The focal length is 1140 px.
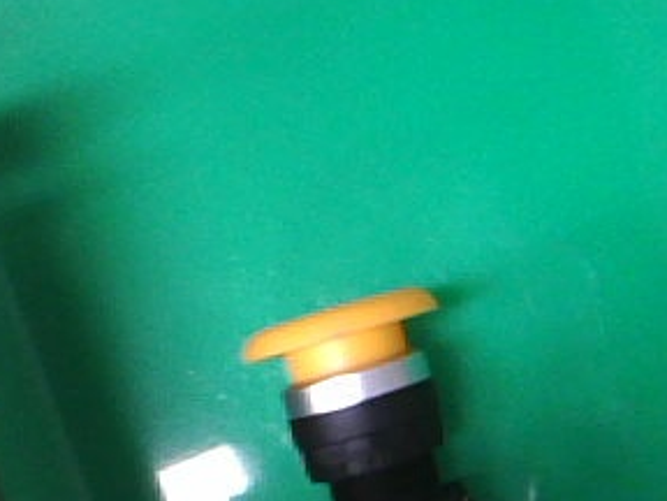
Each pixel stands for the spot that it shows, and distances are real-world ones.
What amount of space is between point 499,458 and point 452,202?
5.6 centimetres

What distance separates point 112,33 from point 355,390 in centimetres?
10.2

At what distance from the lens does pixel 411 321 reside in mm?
244

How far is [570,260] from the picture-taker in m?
0.245

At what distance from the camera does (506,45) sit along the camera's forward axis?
0.255m

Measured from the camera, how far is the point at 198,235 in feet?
0.814

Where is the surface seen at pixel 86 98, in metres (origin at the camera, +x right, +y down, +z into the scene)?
(-0.053, -0.033, 0.254)

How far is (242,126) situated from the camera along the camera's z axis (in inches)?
9.96

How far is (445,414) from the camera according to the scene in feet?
0.790

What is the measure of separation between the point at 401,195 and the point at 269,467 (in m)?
0.065

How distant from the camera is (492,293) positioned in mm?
245

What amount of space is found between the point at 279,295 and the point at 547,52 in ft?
0.265

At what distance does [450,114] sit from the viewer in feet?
0.827

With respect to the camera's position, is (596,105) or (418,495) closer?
(418,495)

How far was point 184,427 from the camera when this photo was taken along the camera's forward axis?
0.239 m

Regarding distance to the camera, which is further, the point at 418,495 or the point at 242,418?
the point at 242,418

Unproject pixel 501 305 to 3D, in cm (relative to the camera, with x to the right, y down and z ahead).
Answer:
(3.6, 1.2, 24.4)

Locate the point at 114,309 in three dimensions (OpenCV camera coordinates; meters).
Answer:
(-0.046, 0.013, 0.244)

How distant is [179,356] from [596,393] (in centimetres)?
8.9

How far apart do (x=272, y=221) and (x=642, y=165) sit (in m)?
0.082
